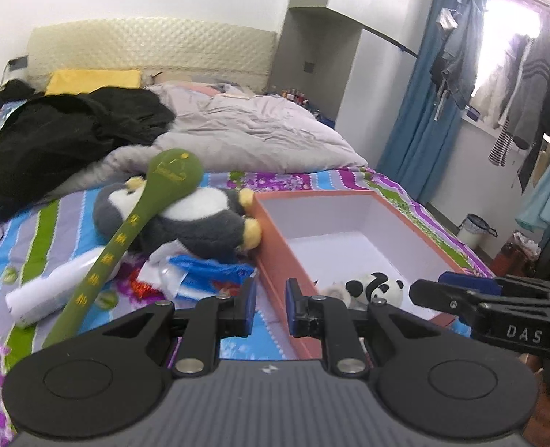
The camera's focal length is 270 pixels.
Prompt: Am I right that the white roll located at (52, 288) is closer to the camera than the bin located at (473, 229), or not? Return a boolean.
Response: true

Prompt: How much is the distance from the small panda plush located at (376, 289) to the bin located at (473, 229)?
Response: about 188.8 centimeters

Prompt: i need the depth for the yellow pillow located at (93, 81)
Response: about 122.6 centimeters

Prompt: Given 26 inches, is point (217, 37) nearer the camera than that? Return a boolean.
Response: false

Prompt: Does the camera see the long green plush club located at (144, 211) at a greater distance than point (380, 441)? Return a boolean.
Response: true

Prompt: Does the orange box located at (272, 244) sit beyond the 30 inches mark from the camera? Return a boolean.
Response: false

